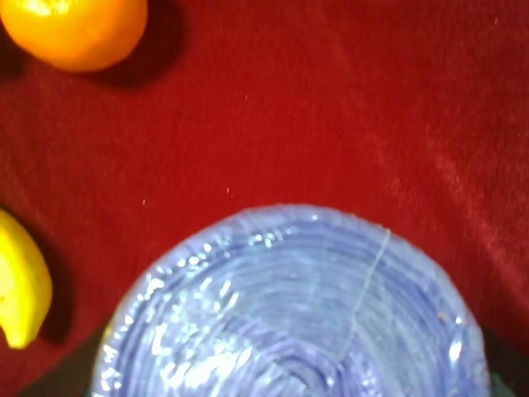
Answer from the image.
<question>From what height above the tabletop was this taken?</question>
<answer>approximately 29.4cm</answer>
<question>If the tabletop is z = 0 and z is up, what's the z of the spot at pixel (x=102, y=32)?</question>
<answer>approximately 4.3cm</answer>
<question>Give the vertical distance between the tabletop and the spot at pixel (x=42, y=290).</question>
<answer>approximately 1.8cm</answer>
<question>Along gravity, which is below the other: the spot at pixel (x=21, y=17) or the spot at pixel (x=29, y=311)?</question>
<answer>the spot at pixel (x=29, y=311)</answer>
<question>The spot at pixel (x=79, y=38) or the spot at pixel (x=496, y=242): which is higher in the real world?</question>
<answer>the spot at pixel (x=79, y=38)</answer>
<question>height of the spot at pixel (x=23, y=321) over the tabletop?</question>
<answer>approximately 2.7cm</answer>
